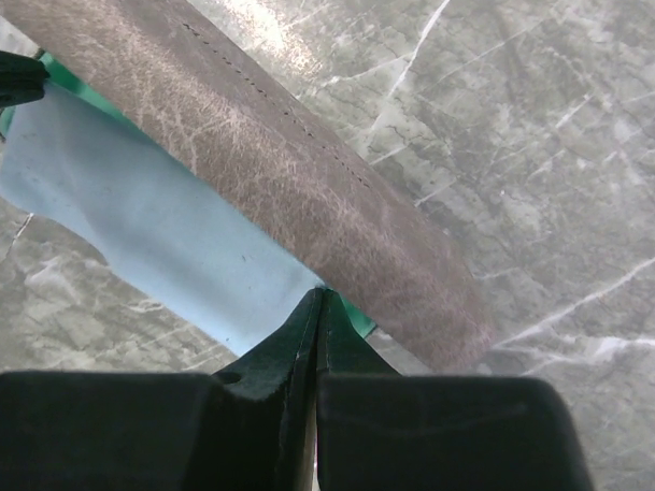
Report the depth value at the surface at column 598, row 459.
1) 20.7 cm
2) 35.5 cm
1
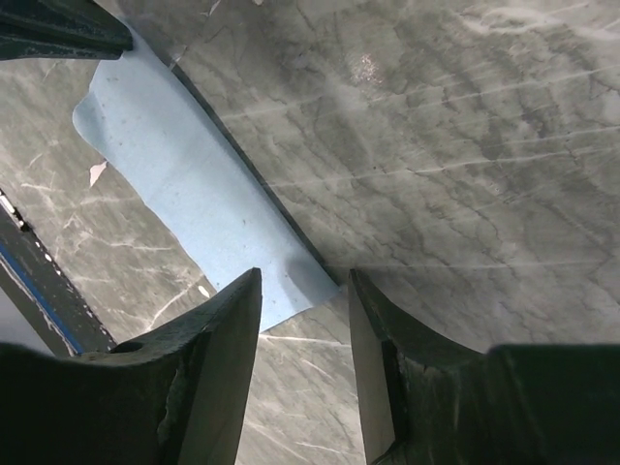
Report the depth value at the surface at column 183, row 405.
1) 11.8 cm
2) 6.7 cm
2
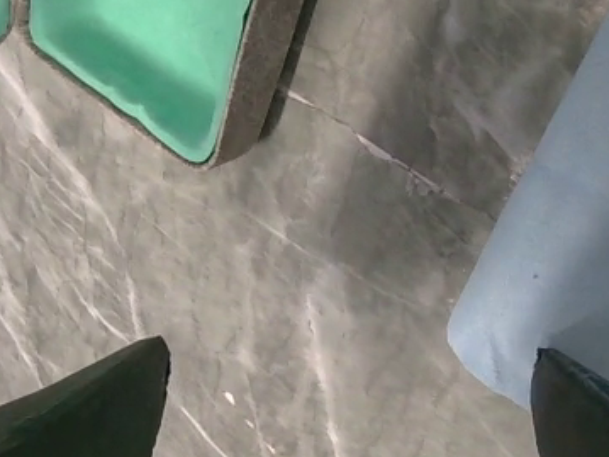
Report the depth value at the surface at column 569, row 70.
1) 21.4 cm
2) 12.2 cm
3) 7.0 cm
2
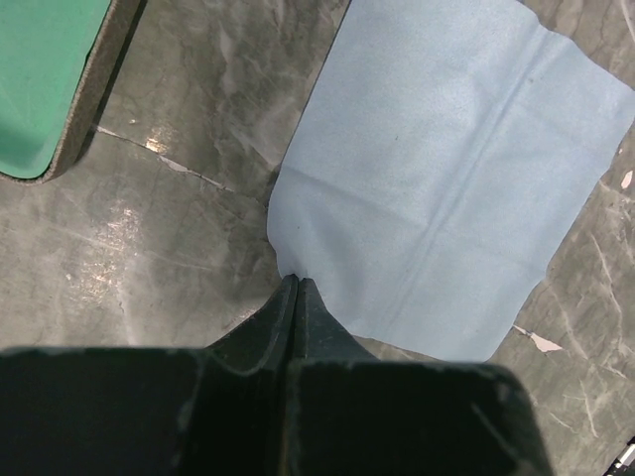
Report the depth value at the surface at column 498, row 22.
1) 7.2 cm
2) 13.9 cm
2
